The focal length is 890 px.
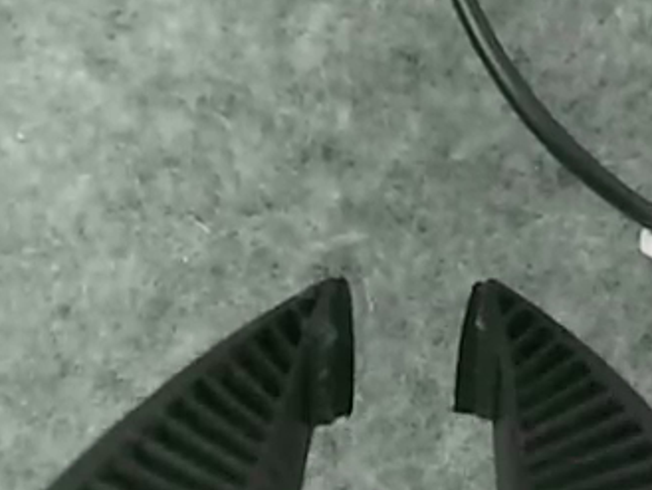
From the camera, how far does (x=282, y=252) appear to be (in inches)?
5.78

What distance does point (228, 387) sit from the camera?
11.1 centimetres

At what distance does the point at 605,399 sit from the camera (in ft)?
0.345

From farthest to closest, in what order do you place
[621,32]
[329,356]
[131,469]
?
[621,32] → [329,356] → [131,469]

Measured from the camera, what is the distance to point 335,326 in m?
0.121

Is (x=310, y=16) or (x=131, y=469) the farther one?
(x=310, y=16)

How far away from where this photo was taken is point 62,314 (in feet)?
0.490

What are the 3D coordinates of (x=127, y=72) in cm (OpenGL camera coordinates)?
(-3.1, 2.7, -14.4)

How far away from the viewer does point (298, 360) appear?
0.114 meters

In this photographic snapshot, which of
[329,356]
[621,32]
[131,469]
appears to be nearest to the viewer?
[131,469]

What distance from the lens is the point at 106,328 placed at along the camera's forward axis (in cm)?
14.9

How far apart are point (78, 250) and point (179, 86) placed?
0.031 meters

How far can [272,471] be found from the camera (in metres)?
0.098

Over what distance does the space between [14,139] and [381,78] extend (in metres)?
0.058

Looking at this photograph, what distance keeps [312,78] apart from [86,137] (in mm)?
37

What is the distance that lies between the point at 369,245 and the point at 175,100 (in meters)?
0.039

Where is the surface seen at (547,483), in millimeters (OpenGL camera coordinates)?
(23, -25, -94)

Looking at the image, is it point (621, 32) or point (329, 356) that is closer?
point (329, 356)

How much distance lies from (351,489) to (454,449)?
0.018 m

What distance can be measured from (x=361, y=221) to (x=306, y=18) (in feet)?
0.111

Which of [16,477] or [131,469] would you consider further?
[16,477]

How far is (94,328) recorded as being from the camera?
14.9 cm

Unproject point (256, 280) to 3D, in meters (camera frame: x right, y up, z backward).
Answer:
(-0.011, -0.006, -0.147)
